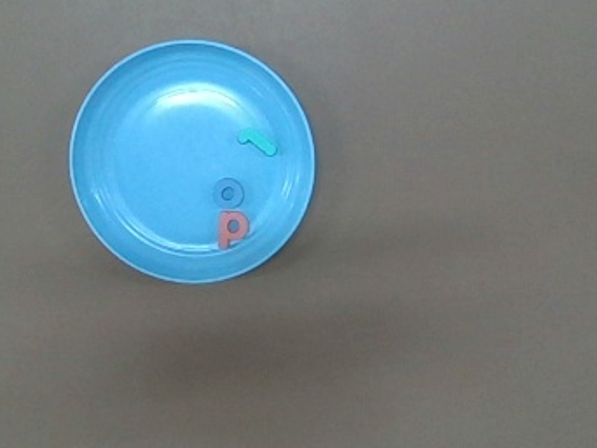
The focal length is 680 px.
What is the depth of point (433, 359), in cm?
60.7
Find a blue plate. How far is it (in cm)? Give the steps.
Position in the image: (192, 149)
Edge pixels: (70, 162), (313, 162)
Size in the image = 313 - 70 = 243 px
Actual size ≈ 19.6 cm
Depth = focal length · actual size / size in the image = 680 · 19.6 / 243 = 54.8 cm
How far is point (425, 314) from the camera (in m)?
0.599
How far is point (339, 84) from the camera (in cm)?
56.3
